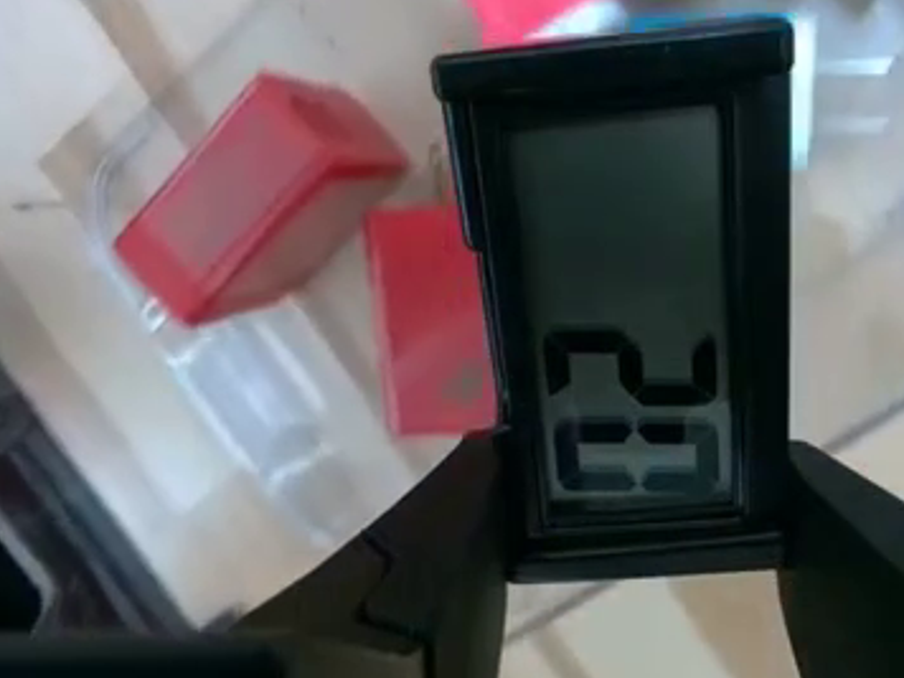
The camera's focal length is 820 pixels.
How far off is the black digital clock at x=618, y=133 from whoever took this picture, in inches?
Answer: 3.5 inches
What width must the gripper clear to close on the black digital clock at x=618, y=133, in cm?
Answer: 3.4 centimetres
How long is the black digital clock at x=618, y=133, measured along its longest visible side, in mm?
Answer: 62 millimetres
